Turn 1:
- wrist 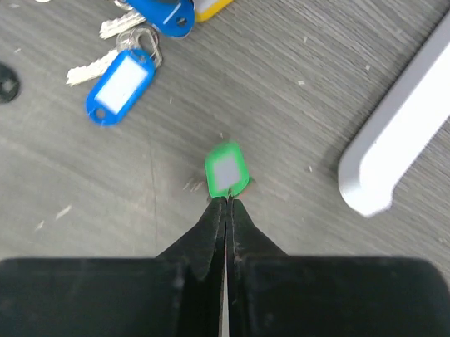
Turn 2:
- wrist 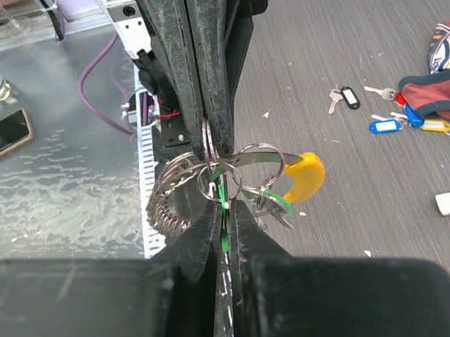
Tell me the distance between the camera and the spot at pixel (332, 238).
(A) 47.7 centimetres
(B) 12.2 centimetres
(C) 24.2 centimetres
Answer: (A) 47.7 centimetres
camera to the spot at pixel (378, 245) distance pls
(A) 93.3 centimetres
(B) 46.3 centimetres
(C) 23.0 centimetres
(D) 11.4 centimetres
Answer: (B) 46.3 centimetres
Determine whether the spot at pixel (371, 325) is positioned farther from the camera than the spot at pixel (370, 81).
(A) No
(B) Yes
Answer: (A) No
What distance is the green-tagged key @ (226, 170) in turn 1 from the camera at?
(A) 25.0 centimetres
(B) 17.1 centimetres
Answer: (B) 17.1 centimetres
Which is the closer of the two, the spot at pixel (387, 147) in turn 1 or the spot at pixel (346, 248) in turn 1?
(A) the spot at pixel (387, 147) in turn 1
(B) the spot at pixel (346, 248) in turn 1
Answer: (A) the spot at pixel (387, 147) in turn 1
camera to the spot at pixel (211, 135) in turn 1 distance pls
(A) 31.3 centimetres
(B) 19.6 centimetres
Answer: (B) 19.6 centimetres
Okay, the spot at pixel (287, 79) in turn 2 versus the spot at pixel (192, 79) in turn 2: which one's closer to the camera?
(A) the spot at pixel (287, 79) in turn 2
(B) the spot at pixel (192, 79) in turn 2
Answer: (B) the spot at pixel (192, 79) in turn 2
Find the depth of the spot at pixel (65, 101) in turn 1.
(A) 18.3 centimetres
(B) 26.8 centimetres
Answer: (A) 18.3 centimetres
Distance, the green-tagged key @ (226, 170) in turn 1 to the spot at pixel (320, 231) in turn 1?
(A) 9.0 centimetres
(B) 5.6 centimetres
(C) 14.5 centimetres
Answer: (A) 9.0 centimetres
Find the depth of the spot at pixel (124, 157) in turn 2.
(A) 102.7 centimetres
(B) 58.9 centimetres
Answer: (B) 58.9 centimetres
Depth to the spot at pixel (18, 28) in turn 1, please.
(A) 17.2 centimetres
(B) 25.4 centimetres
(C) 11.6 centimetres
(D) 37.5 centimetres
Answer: (A) 17.2 centimetres
